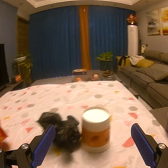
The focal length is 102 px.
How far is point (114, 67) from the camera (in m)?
3.205
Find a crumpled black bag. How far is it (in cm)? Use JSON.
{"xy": [62, 131], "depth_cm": 18.5}
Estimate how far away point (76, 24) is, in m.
2.512
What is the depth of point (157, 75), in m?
1.490
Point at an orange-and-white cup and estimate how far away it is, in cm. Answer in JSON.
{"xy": [95, 129], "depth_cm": 17.3}
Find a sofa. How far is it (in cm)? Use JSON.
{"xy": [166, 94], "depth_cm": 105.7}
